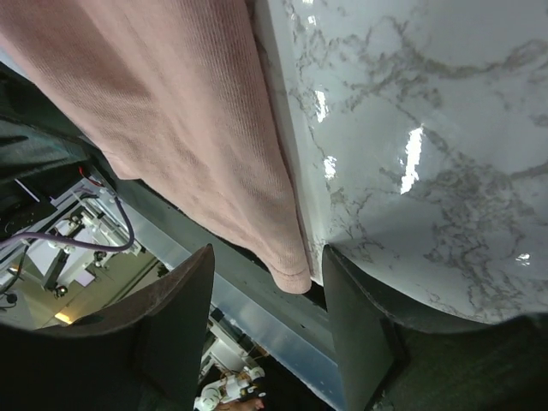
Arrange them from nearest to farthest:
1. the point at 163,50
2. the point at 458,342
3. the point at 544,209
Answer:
1. the point at 458,342
2. the point at 544,209
3. the point at 163,50

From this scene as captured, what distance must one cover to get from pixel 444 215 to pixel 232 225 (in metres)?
0.105

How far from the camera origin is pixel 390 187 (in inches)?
3.62

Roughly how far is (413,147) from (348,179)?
28 millimetres

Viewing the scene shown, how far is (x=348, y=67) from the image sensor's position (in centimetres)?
7.3

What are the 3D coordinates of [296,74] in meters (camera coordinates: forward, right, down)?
(0.085, 0.006, -0.034)

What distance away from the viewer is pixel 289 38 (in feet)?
0.256

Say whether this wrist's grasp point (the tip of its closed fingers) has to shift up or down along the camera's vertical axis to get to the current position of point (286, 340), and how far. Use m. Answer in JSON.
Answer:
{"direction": "down", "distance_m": 0.138}

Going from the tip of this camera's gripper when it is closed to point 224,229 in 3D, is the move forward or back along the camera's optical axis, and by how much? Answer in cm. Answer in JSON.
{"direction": "forward", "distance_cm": 2.6}

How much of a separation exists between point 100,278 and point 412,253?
4.763 meters

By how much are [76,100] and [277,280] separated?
124 millimetres

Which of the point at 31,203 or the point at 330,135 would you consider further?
the point at 31,203

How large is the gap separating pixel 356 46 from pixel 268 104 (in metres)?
0.035

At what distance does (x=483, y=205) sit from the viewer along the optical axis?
7.5 cm

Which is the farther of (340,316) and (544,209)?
(340,316)

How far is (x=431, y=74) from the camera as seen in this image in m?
0.062

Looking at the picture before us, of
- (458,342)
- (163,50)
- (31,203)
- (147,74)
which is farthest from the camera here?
(31,203)

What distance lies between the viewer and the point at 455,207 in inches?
3.20

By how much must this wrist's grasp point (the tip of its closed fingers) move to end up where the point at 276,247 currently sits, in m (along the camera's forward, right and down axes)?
(0.001, 0.004, -0.002)

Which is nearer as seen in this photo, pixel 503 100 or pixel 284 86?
pixel 503 100

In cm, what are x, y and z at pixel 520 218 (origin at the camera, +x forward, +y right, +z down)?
(7.1, 5.3, 0.3)

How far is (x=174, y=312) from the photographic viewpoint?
0.086 metres

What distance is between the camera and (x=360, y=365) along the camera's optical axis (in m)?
0.087

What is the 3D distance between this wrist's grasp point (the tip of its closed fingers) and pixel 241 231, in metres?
0.024

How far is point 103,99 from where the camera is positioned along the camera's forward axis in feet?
0.399

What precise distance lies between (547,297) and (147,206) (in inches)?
14.88

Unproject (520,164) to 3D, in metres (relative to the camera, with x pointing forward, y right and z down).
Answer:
(0.063, 0.047, -0.008)
